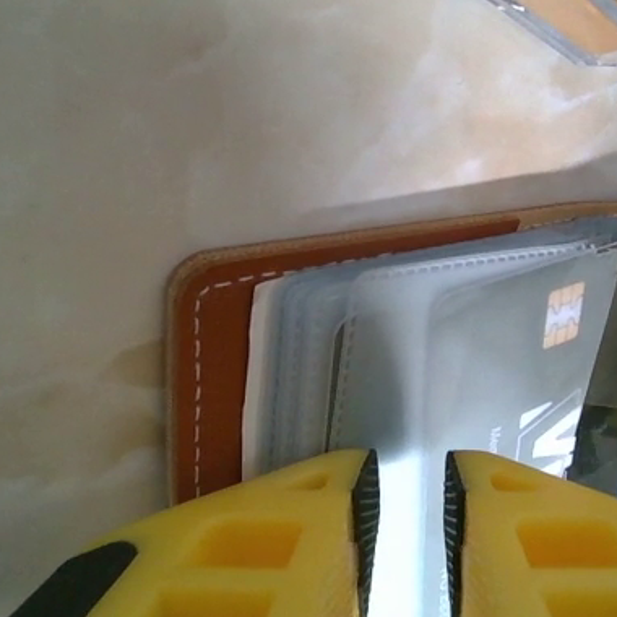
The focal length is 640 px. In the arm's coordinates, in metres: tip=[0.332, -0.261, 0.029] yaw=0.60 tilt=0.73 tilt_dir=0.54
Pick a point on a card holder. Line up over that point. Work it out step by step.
Card holder: at (213, 338)
Where the gripper would land: (398, 469)
Error right in the image ≈ -0.021 m
Error up in the image ≈ 0.030 m
Image right, in the arm's axes = (cos(yaw), sin(yaw)) = (cos(0.60), sin(0.60)) = (0.825, 0.565)
Image up, in the arm's axes = (-sin(yaw), cos(yaw)) = (-0.565, 0.825)
Move = error right * image right + error up * image up = -0.021 * (0.825, 0.565) + 0.030 * (-0.565, 0.825) = (-0.034, 0.013) m
Goal = tip + move = (0.332, -0.261) + (-0.034, 0.013) = (0.298, -0.248) m
Distance to move = sqrt((-0.034)^2 + 0.013^2) = 0.036 m
Lined up before the move (within 0.02 m)? 0.036 >= 0.02, so no
